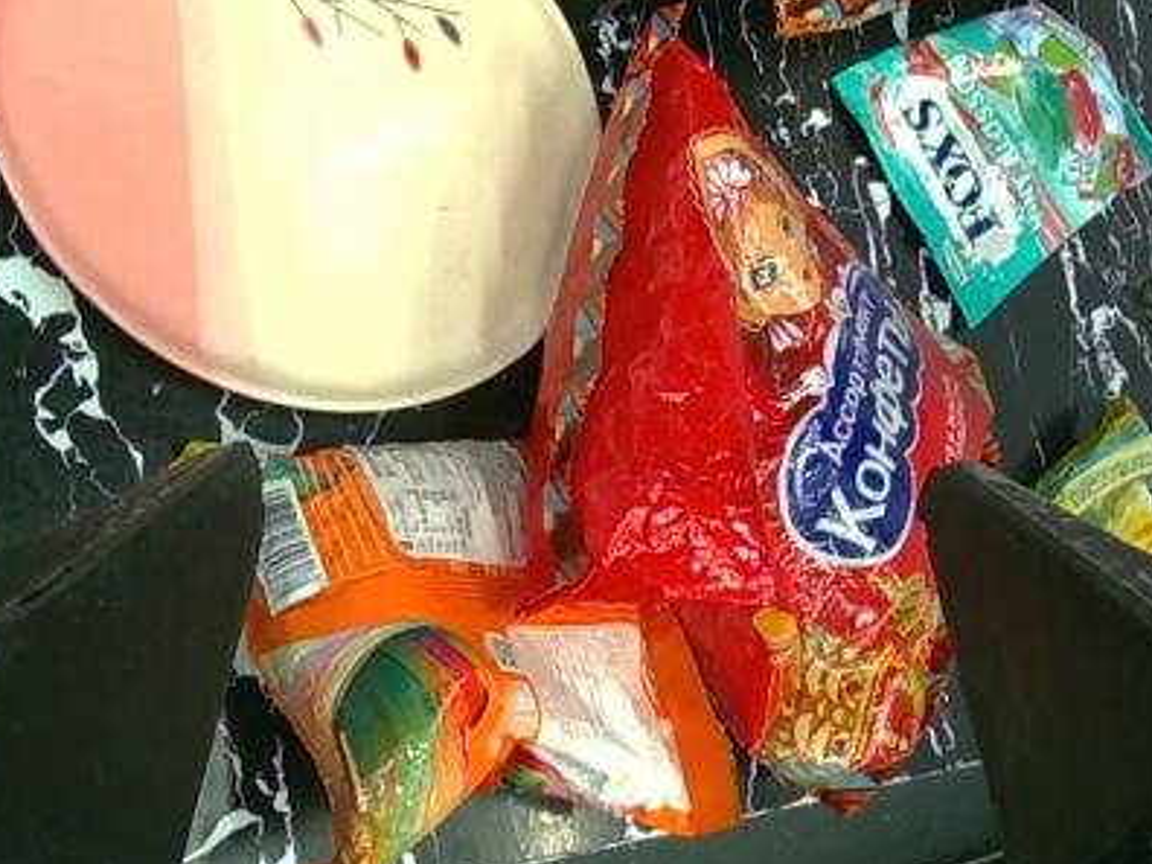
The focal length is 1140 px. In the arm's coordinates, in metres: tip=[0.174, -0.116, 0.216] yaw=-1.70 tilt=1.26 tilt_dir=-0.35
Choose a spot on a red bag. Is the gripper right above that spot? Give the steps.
Red bag: pixel (749, 414)
Spot straight below the gripper: (182, 597)
Gap right in the image ~ 0.141 m
Gap up in the image ~ 0.058 m
Image right, in the arm's axes = (cos(yaw), sin(yaw)) = (cos(-1.70), sin(-1.70)) = (-0.129, -0.992)
Image up, in the arm's axes = (-sin(yaw), cos(yaw)) = (0.992, -0.129)
Move = gap right * image right + gap up * image up = 0.141 * (-0.129, -0.992) + 0.058 * (0.992, -0.129) = (0.039, -0.147) m
New position = tip + move = (0.174, -0.116) + (0.039, -0.147) = (0.213, -0.263) m
Distance to move = sqrt(0.039**2 + (-0.147)**2) = 0.152 m
Lined up (within 0.02 m)? 0.152 >= 0.02, so no
